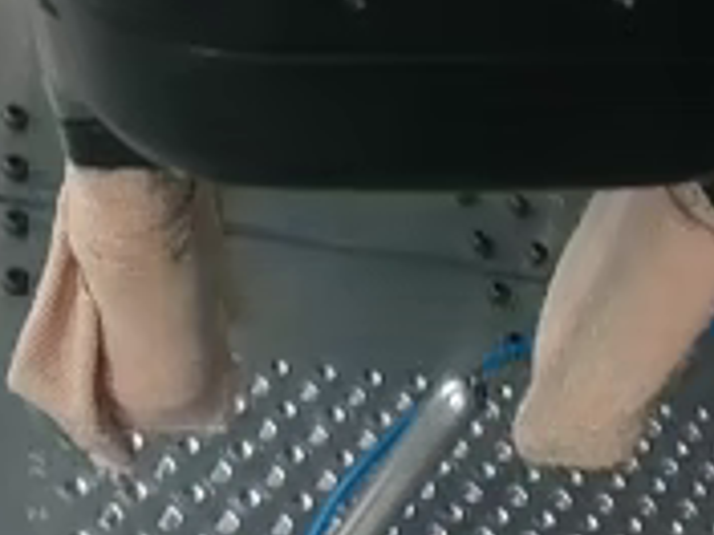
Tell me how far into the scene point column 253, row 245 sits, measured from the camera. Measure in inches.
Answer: 20.3 in from the camera.
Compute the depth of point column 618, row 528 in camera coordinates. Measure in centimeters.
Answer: 48.4 cm from the camera.
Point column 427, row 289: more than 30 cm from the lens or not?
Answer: Yes
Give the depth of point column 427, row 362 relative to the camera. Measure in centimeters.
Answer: Estimated at 50.7 cm.
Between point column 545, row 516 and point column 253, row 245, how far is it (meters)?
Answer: Best guess: 0.162 m.
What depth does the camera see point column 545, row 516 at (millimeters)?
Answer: Approximately 476 mm.
